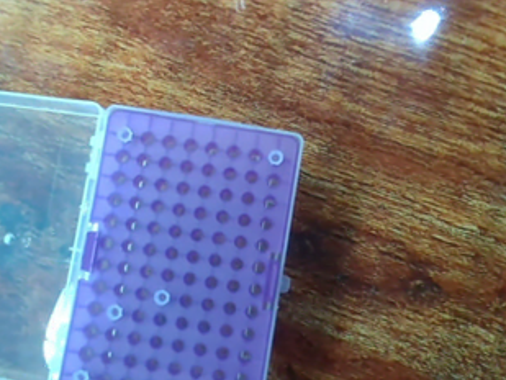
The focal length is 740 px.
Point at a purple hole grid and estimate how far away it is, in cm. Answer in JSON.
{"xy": [197, 180], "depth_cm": 29.9}
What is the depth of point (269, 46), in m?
0.35
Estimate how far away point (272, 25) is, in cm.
35.2
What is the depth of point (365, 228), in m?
0.34
